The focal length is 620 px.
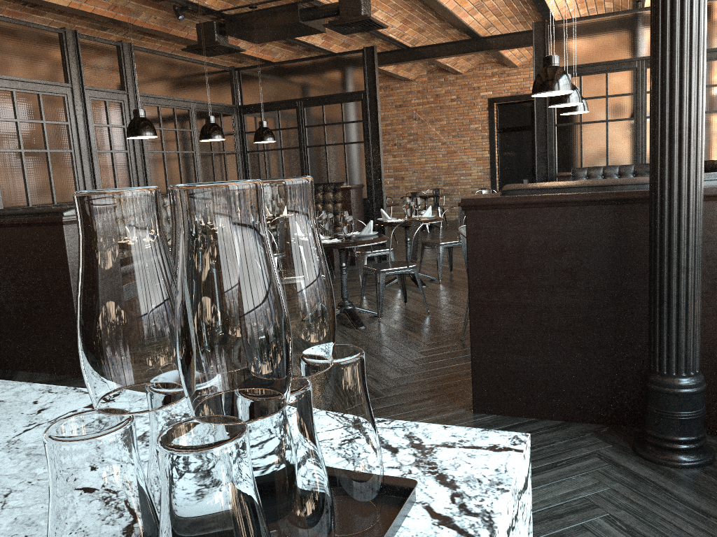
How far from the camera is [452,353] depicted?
444cm

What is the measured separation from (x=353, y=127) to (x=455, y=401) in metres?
6.35

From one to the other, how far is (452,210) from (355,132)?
22.1ft

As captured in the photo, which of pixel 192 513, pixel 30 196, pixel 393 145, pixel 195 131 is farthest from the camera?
pixel 393 145

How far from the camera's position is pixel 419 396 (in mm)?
3647

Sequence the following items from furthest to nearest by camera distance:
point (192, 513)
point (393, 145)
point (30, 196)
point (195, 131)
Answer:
point (393, 145)
point (195, 131)
point (30, 196)
point (192, 513)

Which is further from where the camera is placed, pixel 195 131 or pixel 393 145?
pixel 393 145

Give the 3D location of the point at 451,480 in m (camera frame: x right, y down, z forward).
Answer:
(0.13, 0.29, 0.84)

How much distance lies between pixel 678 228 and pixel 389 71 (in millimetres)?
12037

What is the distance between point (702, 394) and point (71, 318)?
393 cm

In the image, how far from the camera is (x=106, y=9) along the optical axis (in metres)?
7.82

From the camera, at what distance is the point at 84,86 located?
6992mm

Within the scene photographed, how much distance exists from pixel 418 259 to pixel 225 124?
3615 mm

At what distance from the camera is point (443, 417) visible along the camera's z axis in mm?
3317

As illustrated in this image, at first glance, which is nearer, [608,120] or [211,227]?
[211,227]

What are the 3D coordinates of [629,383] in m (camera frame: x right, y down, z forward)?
(1.31, 0.56, 3.00)

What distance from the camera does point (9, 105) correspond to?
6.19 m

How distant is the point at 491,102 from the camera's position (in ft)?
48.1

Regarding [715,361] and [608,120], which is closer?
[715,361]

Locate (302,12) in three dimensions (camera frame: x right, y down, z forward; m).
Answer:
(-0.69, -3.17, 7.68)

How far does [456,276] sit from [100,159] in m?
4.44

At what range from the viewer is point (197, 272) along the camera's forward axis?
522 millimetres

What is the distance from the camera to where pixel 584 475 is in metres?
2.61
